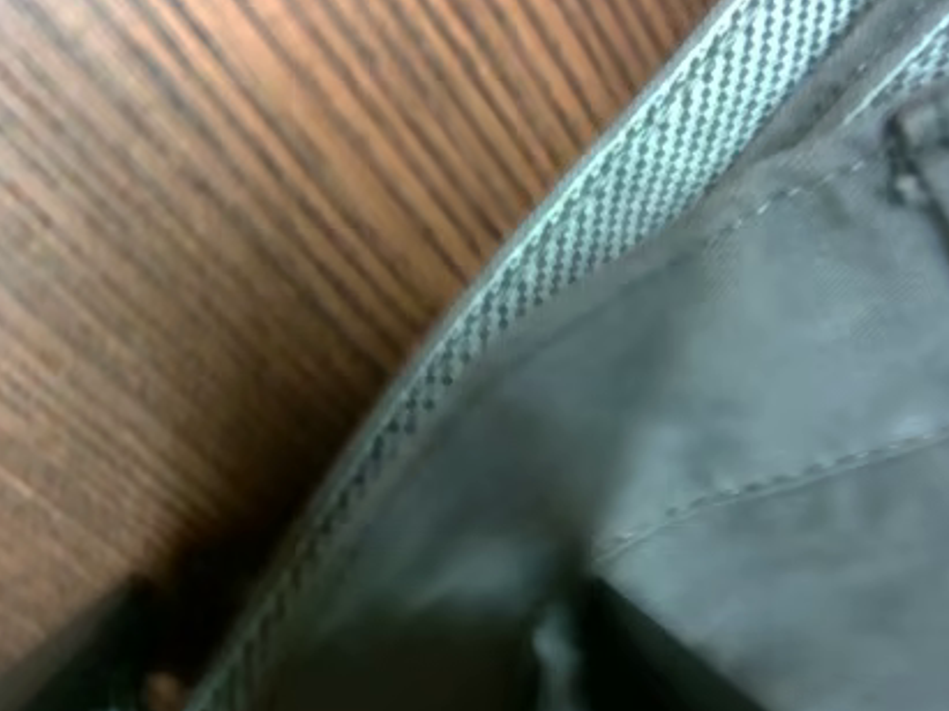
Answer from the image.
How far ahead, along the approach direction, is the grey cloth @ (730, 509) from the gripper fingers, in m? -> Approximately 0.011 meters.
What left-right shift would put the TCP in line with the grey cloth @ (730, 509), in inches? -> About 2.0 inches to the right.
